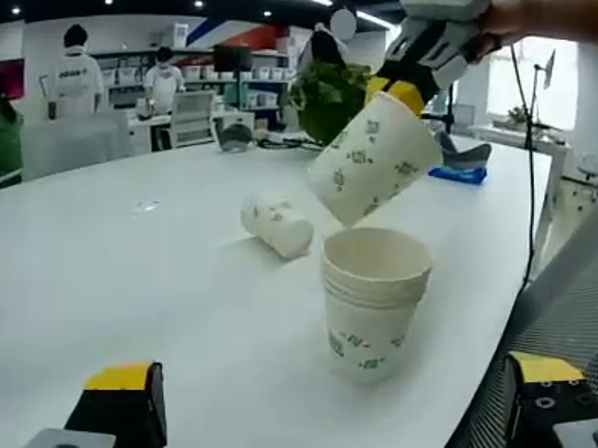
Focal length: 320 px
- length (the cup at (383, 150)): 9.2cm
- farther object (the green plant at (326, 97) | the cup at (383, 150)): the green plant
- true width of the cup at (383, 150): 6.1cm
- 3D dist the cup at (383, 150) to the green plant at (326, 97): 66.1cm
